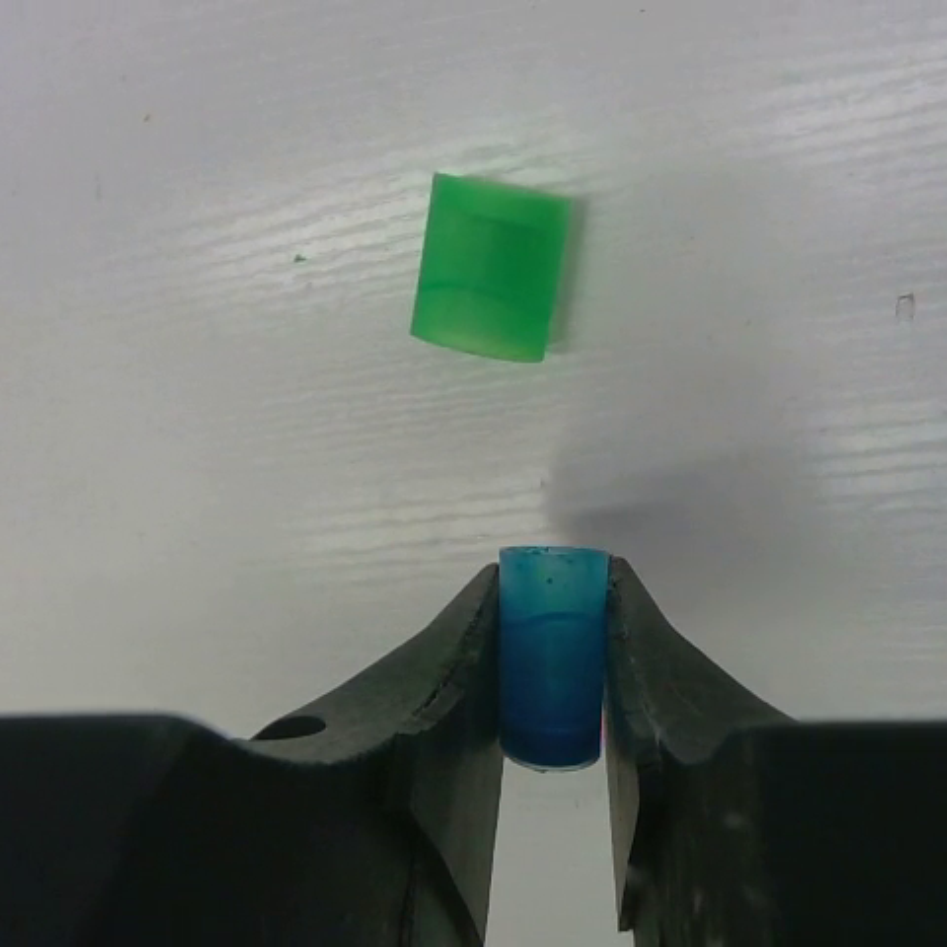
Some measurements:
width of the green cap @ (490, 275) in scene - 2.6 cm
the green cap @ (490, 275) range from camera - 14.4 cm
